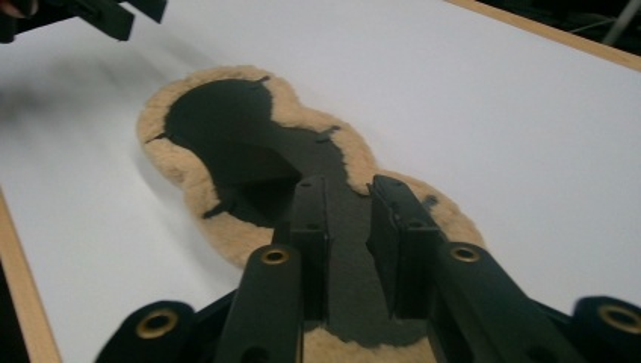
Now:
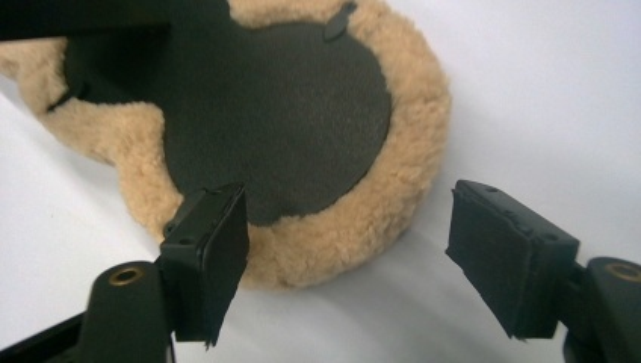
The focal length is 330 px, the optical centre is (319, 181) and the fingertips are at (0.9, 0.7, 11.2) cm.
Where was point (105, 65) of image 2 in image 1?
[251, 193]
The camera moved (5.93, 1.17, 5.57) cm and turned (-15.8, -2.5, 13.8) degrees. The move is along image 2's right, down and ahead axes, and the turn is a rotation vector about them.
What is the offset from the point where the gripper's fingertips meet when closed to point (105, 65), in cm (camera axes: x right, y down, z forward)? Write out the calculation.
In image 1: (251, 193)
Lens distortion: small
With the camera's turn undone = (251, 193) rotated by (15.8, 2.5, -13.8) degrees = (258, 116)
Disparity in x = 258 − 105 = 153 px
Pixels from centre = 258 − 319 = -61 px
Depth = (focal length × move right − pixels from centre × move ahead) / disparity = (330 × 5.93 − (-61) × 5.57) / 153 = (1956.9 − (-339.77)) / 153 = 2296.67 / 153 = 15.0 cm
Right of the camera ≈ -9.9 cm
Down from the camera ≈ -5.3 cm
Offset = (right, down, depth) − fingertips = (-9.9, -5.3, 15.0) − (0.9, 0.7, 11.2) = (-10.8, -6.0, 3.8) cm
Is that point where the fingertips would close? no
